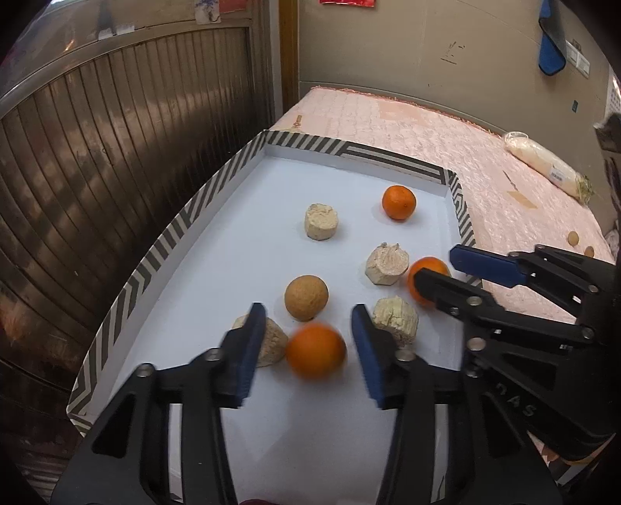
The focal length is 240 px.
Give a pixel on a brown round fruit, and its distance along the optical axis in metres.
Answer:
(306, 296), 0.137 metres

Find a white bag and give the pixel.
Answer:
(543,167)

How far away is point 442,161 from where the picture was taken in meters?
0.297

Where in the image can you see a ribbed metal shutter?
[96,175]

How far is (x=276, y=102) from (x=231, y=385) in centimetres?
74.1

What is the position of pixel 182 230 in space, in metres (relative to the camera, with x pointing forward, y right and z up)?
(0.168, -0.097, 0.018)

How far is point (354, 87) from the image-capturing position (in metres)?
0.606

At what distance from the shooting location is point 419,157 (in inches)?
11.59

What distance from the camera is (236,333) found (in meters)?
0.090

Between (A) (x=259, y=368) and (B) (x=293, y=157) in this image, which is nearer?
(A) (x=259, y=368)

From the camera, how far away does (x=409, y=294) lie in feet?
0.536

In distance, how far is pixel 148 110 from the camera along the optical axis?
236 mm

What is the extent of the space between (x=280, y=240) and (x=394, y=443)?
0.545ft

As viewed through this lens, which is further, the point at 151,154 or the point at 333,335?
the point at 151,154

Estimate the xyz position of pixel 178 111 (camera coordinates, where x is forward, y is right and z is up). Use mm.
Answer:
(294, -207, 229)

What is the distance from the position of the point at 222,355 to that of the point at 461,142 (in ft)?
1.659

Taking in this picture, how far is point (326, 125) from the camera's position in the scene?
34.8 centimetres

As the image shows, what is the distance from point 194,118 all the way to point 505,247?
0.499 metres

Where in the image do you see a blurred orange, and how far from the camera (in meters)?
(316,352), 0.108 meters

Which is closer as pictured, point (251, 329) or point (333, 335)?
point (251, 329)

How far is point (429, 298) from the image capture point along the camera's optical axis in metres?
0.126

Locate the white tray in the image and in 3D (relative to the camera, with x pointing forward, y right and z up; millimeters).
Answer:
[217,197], at (206, -82, 52)
